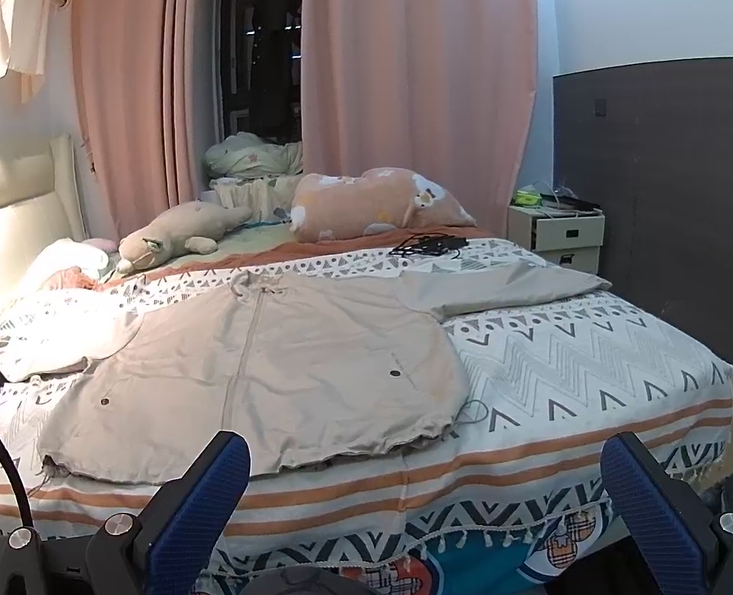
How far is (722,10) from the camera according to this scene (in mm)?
904

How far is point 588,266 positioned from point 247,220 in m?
1.64

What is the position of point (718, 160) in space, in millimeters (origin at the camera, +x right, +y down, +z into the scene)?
(1246, -529, 1132)

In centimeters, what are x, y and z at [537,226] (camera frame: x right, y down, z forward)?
(75.3, -32.3, 181.6)

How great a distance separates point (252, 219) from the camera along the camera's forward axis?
2.01m

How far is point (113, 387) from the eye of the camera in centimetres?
66.2

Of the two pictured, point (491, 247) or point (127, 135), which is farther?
point (127, 135)

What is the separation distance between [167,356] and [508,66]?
2013mm

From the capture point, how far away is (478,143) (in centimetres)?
201.3

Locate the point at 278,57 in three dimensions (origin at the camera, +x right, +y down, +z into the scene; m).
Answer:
(-0.525, -1.333, 2.128)

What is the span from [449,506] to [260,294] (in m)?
0.72

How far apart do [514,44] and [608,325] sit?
1776mm

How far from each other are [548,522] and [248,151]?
2164 mm

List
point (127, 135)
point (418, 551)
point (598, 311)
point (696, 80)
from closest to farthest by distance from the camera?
1. point (418, 551)
2. point (598, 311)
3. point (696, 80)
4. point (127, 135)

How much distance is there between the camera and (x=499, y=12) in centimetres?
178.6

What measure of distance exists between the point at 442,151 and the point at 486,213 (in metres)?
0.39

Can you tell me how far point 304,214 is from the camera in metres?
1.57

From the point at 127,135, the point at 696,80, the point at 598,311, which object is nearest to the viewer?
the point at 598,311

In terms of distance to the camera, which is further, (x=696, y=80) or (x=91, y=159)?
(x=91, y=159)

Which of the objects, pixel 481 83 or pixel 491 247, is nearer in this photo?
pixel 491 247

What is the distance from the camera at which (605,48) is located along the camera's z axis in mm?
1603

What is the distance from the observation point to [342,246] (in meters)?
1.39

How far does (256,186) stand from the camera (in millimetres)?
2078
